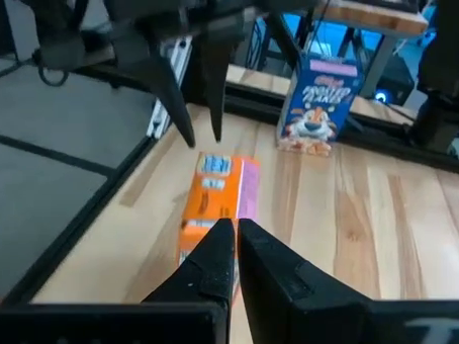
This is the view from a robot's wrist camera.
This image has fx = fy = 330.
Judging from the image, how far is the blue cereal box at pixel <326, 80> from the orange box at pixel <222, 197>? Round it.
Approximately 27 centimetres
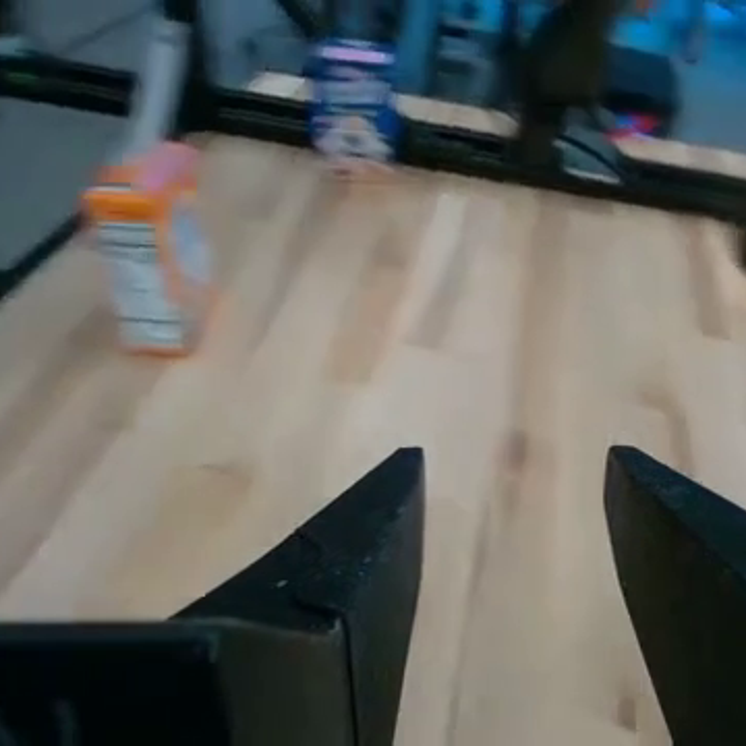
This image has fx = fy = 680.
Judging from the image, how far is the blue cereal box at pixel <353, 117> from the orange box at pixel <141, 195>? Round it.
Approximately 29 centimetres
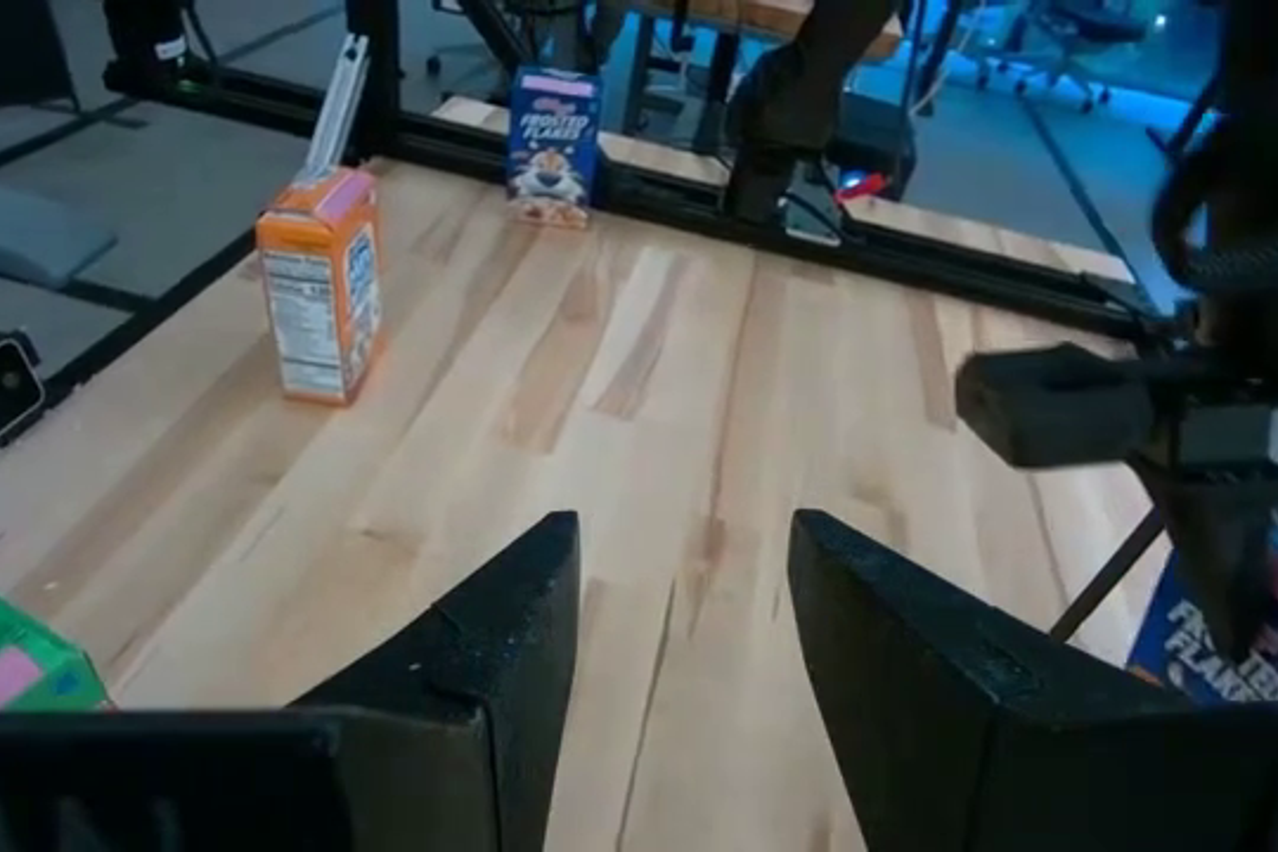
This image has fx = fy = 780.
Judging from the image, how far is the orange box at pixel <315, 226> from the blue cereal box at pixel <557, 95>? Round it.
Approximately 29 centimetres
